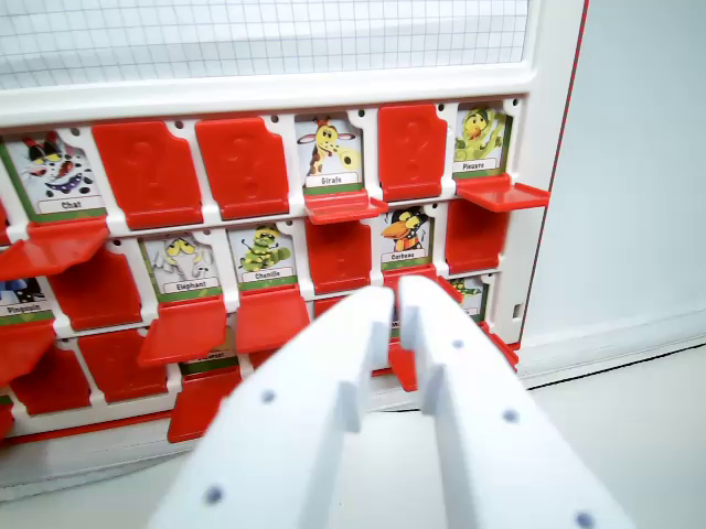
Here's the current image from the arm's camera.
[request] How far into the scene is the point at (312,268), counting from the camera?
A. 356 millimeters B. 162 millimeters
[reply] B. 162 millimeters
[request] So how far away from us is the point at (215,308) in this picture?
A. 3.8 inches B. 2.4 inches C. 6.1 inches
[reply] C. 6.1 inches
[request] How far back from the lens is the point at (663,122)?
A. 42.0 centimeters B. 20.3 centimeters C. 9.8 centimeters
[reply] B. 20.3 centimeters
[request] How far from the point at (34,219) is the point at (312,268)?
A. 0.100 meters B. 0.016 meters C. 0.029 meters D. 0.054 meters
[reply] A. 0.100 meters
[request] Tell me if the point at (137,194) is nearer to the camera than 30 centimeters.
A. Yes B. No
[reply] A. Yes
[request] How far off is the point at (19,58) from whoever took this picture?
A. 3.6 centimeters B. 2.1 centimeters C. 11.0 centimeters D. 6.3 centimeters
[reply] C. 11.0 centimeters
